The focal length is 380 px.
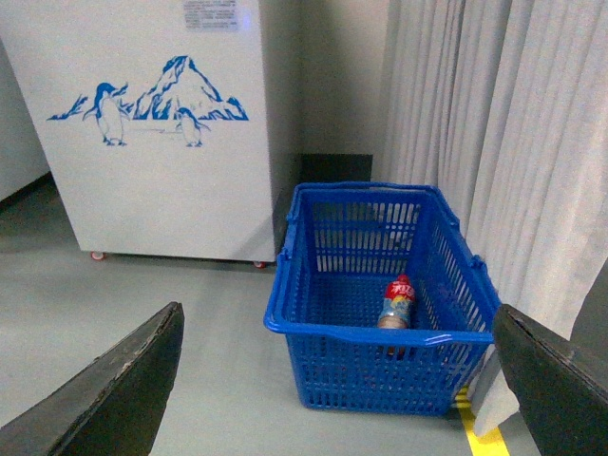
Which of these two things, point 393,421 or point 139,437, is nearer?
point 139,437

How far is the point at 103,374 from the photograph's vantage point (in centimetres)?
7.2

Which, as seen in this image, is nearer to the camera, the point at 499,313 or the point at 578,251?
the point at 499,313

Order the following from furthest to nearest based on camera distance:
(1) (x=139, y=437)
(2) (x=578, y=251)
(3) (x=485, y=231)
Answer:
(3) (x=485, y=231), (2) (x=578, y=251), (1) (x=139, y=437)

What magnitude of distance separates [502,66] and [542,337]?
0.540 metres

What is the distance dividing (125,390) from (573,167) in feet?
1.529

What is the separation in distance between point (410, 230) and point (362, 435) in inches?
16.90

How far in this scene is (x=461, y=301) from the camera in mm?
623

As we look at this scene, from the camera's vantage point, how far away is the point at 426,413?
0.646 m

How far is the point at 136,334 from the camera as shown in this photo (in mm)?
84

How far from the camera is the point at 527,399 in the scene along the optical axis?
3.42 inches

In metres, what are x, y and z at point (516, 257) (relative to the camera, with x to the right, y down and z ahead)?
(0.288, 0.034, 0.510)

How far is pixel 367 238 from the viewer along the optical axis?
2.851 ft

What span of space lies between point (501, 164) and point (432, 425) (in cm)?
45.9

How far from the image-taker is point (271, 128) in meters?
0.840

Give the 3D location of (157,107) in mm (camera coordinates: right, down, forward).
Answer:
(-310, -263, 793)

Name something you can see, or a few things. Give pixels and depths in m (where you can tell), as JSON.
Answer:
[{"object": "drink", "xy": [397, 304], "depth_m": 0.765}, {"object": "blue plastic basket", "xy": [370, 335]}]

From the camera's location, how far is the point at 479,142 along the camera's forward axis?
1.984ft
